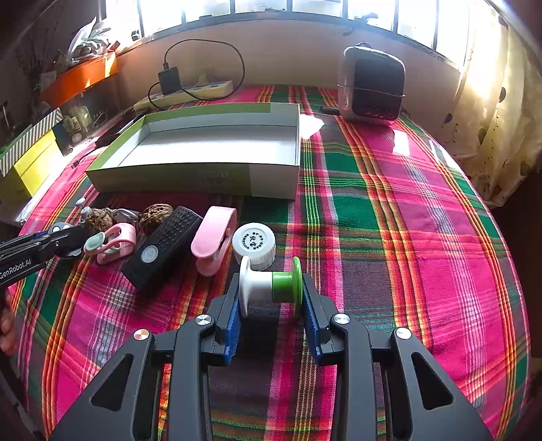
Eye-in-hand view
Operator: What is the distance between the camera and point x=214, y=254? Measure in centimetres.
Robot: About 11.8 centimetres from the camera.
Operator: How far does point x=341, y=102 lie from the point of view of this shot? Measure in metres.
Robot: The camera is 0.275 metres from point x=341, y=102.
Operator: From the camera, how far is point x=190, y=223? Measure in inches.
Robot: Close to 5.2 inches.
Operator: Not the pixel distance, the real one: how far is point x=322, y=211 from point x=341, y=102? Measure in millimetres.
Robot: It comes to 227 millimetres.
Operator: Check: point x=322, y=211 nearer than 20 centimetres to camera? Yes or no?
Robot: Yes
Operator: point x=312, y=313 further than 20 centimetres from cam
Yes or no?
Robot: No
